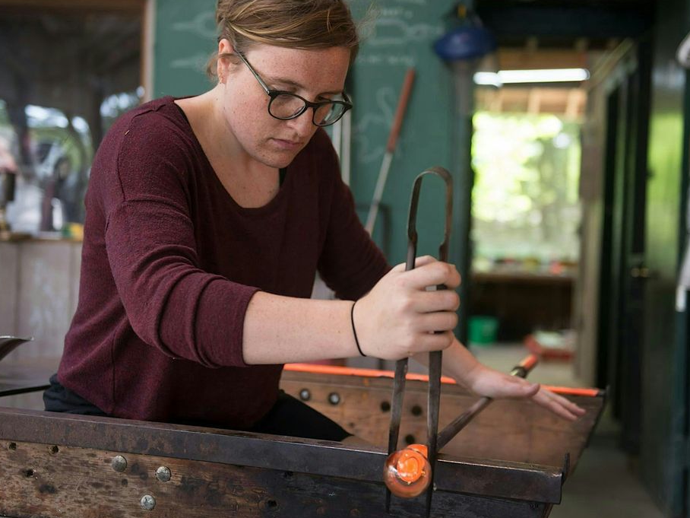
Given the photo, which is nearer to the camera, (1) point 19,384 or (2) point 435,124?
(1) point 19,384

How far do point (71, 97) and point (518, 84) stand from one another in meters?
6.02

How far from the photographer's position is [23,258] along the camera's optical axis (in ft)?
13.8

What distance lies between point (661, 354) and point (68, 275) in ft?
9.76

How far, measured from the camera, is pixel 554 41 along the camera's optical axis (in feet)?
20.2

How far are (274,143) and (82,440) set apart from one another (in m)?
0.58

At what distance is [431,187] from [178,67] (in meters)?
1.33

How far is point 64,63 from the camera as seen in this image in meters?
4.40

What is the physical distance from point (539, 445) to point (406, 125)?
2.48m

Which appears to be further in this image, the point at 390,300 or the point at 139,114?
the point at 139,114

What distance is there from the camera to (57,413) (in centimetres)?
141

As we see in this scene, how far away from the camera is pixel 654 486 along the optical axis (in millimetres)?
4556

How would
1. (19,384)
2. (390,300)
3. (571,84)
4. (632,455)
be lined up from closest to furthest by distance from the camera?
(390,300) < (19,384) < (632,455) < (571,84)

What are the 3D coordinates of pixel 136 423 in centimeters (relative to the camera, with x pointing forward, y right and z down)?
(135, -32, 25)

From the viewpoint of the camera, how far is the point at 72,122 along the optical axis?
14.5 feet

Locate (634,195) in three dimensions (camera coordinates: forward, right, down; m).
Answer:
(5.56, 1.82, -0.40)

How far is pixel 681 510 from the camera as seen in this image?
413 centimetres

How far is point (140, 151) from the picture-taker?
1.39 m

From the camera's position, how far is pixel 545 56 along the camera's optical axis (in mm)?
8171

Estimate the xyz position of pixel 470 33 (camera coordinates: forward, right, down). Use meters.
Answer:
(3.98, 0.57, -1.02)

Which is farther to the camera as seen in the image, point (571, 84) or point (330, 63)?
point (571, 84)

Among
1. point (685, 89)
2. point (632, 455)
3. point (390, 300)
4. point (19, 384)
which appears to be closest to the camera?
point (390, 300)

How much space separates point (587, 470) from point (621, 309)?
136 cm
